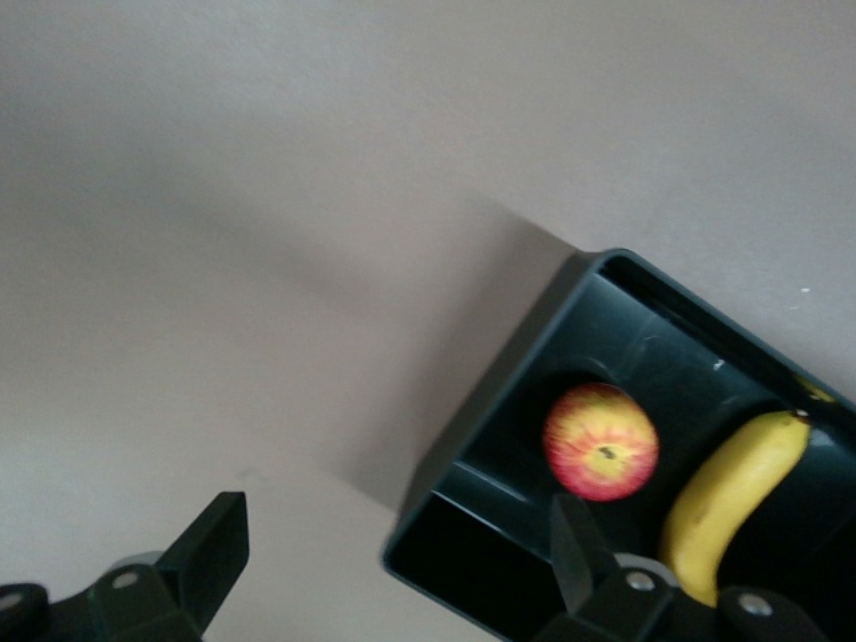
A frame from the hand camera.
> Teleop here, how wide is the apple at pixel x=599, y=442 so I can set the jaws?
The span of the apple at pixel x=599, y=442 from edge to edge is 7.6 cm.
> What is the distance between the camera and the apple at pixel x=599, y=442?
In camera coordinates, the apple at pixel x=599, y=442 has a depth of 32.6 cm.
